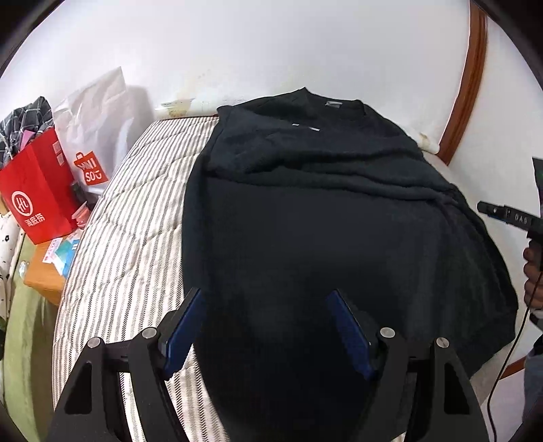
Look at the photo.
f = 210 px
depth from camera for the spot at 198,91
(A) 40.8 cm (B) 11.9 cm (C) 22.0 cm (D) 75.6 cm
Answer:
A
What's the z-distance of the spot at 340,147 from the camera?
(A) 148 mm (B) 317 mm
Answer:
B
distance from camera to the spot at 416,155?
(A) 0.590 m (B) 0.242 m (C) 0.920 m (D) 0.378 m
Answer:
D
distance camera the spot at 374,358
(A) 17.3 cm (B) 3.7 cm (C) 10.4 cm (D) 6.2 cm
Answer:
D
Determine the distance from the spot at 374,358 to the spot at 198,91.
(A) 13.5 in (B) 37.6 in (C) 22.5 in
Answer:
C
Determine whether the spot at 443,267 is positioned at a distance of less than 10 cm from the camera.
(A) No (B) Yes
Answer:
A
